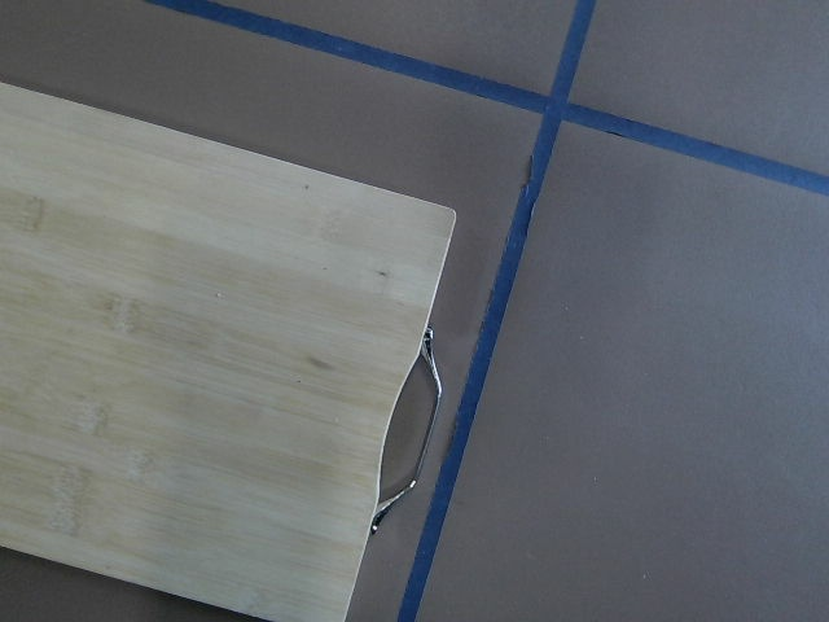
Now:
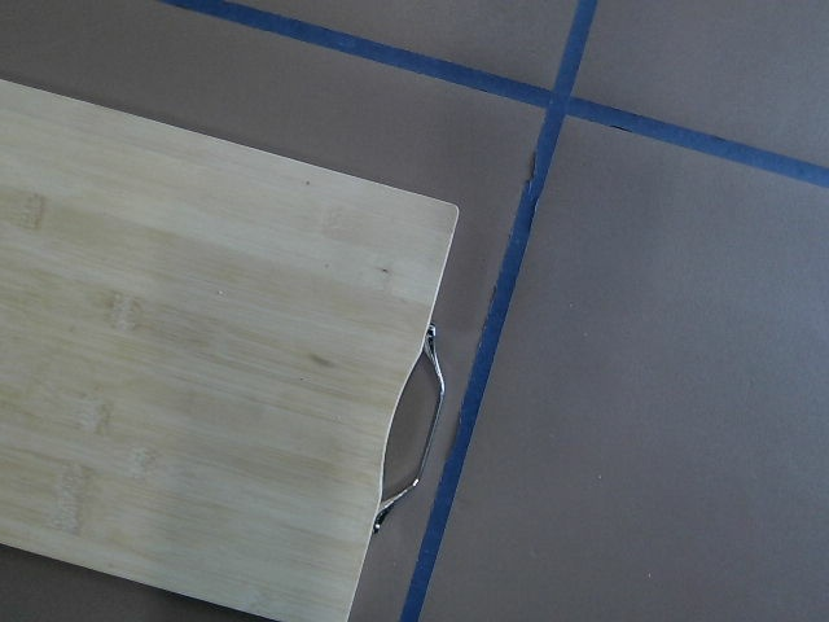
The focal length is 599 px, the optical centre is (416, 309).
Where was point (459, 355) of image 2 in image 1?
[456, 358]
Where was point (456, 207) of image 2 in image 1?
[453, 211]
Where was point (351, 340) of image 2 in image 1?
[349, 342]
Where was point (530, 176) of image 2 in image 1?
[527, 181]
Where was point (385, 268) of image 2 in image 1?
[383, 272]
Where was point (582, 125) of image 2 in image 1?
[578, 130]
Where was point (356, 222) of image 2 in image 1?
[355, 225]
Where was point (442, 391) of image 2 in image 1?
[439, 394]
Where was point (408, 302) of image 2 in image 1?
[406, 305]
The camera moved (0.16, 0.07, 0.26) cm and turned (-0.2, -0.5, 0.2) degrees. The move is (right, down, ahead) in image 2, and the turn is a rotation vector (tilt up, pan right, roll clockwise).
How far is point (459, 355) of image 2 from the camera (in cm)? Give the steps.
Match in image 1: (456, 358)
Lens distortion: small
Corrected for the turn = (456, 358) rotated by (0.2, 0.5, -0.2) degrees = (461, 356)
Shift in x = 461 - 459 = 2 px, too small to triangulate
Depth by eye ≈ 33.3 cm
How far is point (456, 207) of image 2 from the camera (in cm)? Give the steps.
Match in image 1: (453, 211)
Lens distortion: small
Corrected for the turn = (453, 211) rotated by (0.2, 0.5, -0.2) degrees = (458, 209)
Shift in x = 458 - 456 = 2 px, too small to triangulate
Depth by eye ≈ 32.4 cm
